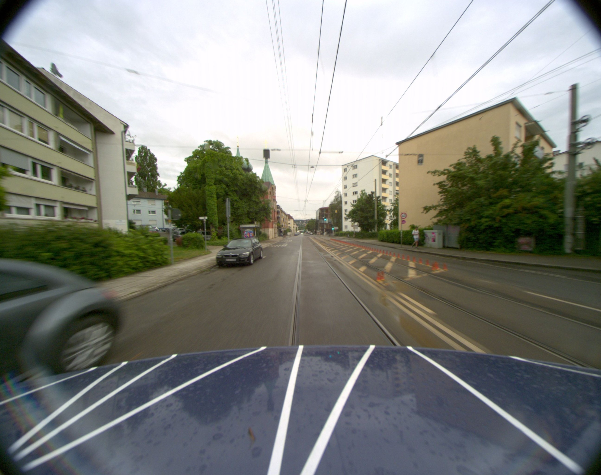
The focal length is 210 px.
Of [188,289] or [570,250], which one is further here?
[570,250]

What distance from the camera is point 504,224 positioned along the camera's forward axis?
13.4m

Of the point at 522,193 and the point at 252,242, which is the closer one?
the point at 252,242

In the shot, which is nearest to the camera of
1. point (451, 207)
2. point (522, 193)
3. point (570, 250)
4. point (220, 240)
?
point (570, 250)

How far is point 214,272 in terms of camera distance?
10094 mm

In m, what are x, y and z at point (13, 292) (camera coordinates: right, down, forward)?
(-2.82, 0.51, 2.06)

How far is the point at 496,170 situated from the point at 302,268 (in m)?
17.6

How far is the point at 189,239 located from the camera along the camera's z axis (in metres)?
19.6

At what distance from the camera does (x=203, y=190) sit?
26864 millimetres

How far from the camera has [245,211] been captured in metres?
32.7

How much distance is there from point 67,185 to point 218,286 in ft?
77.8

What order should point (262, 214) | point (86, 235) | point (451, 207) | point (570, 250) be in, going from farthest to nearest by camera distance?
point (262, 214), point (451, 207), point (570, 250), point (86, 235)

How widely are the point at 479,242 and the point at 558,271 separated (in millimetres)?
6141

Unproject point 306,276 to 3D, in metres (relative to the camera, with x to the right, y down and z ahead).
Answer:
(0.17, 1.43, 8.26)

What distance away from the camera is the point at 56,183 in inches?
655

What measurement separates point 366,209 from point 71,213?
4066 cm

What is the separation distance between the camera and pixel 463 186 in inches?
679

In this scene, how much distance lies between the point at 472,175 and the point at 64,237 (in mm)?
21447

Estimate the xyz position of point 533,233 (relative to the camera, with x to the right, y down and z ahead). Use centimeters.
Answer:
(1388, -37, 1262)

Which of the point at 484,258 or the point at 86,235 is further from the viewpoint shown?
the point at 484,258

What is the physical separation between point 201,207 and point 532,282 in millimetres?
27237

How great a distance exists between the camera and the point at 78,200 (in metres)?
18.8

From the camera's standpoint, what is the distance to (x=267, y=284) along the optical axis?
730 cm
